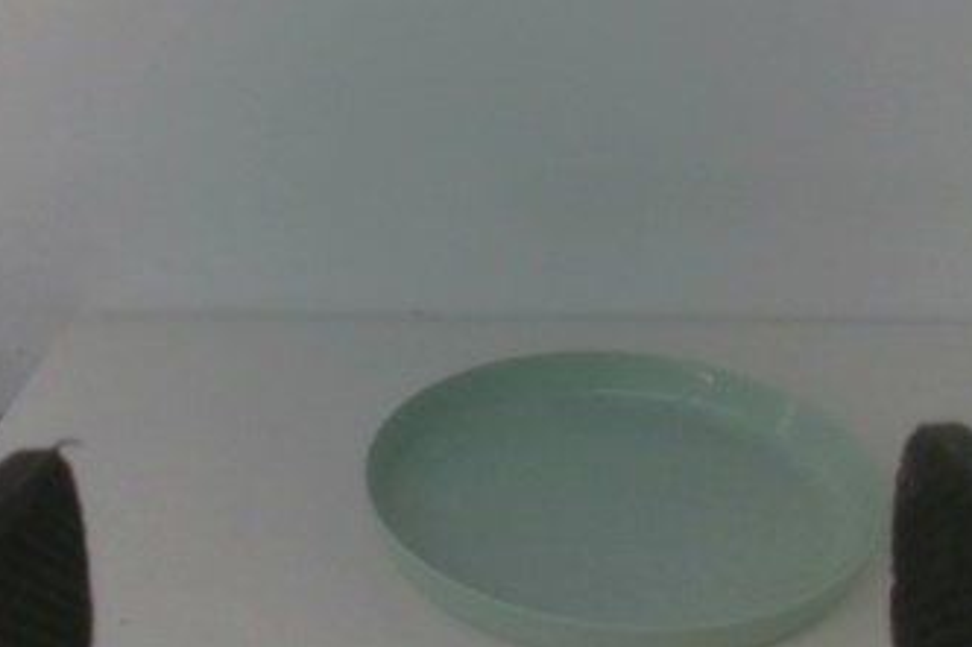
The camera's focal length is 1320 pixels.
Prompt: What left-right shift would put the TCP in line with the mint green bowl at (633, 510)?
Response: Just about 2.6 inches right.

